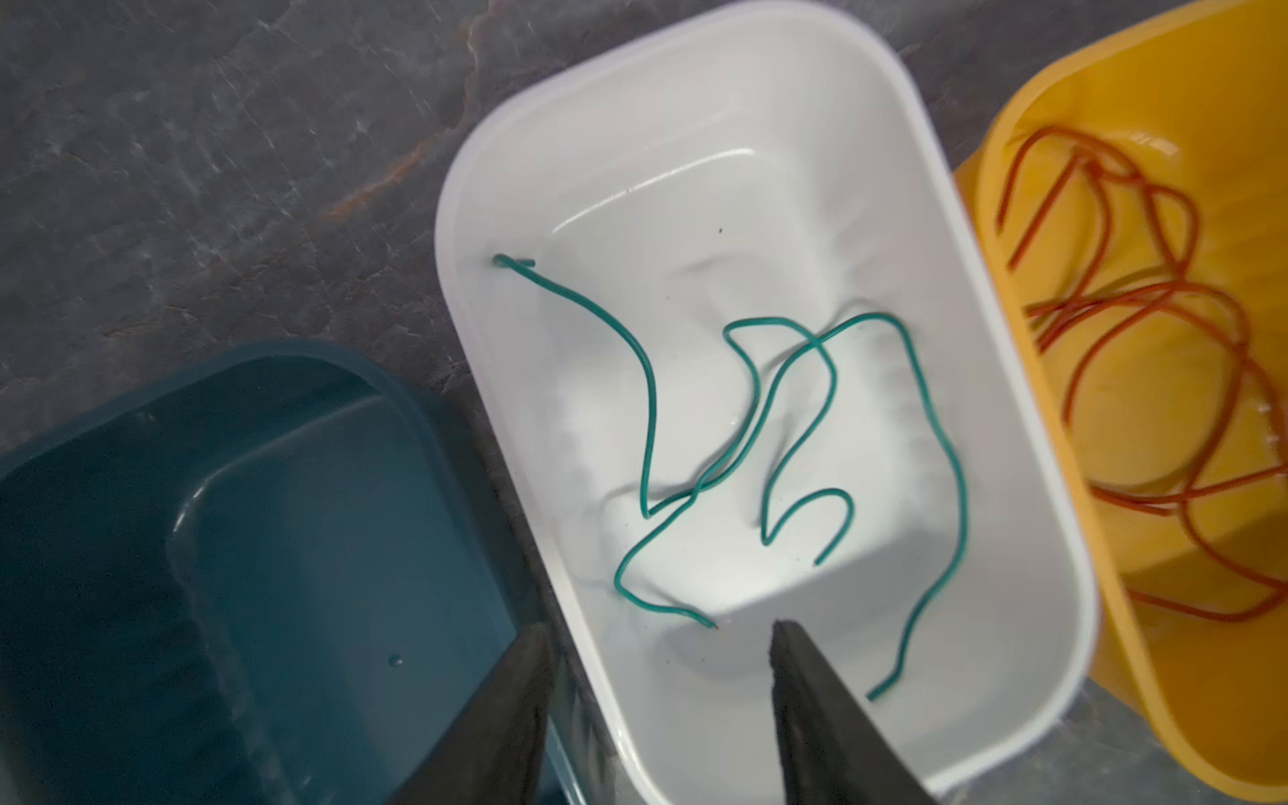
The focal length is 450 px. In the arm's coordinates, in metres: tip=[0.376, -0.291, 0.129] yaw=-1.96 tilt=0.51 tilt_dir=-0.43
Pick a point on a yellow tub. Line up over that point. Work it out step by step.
Yellow tub: pixel (1178, 90)
Where the gripper would land: (641, 528)
Error right in the image ≈ 0.225 m
Error up in the image ≈ 0.176 m
Image right, in the arm's axes = (cos(yaw), sin(yaw)) = (cos(-1.96), sin(-1.96)) = (-0.379, -0.925)
Image up, in the arm's axes = (-sin(yaw), cos(yaw)) = (0.925, -0.379)
Move = error right × image right + error up × image up = 0.225 × (-0.379, -0.925) + 0.176 × (0.925, -0.379) = (0.078, -0.275) m
Goal = tip + move = (0.376, -0.291) + (0.078, -0.275) = (0.454, -0.566) m
Length of the move = √(0.078² + (-0.275)²) = 0.286 m
Lined up to begin with (within 0.02 m)? 0.286 ≥ 0.02, so no
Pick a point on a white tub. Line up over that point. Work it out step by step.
White tub: pixel (718, 177)
Where the gripper would land: (641, 528)
Error right in the image ≈ 0.034 m
Error up in the image ≈ 0.148 m
Image right, in the arm's axes = (cos(yaw), sin(yaw)) = (cos(-1.96), sin(-1.96)) = (-0.379, -0.925)
Image up, in the arm's axes = (-sin(yaw), cos(yaw)) = (0.925, -0.379)
Move = error right × image right + error up × image up = 0.034 × (-0.379, -0.925) + 0.148 × (0.925, -0.379) = (0.124, -0.088) m
Goal = tip + move = (0.376, -0.291) + (0.124, -0.088) = (0.500, -0.379) m
Length of the move = √(0.124² + (-0.088)²) = 0.152 m
Lined up to begin with (within 0.02 m)? 0.152 ≥ 0.02, so no
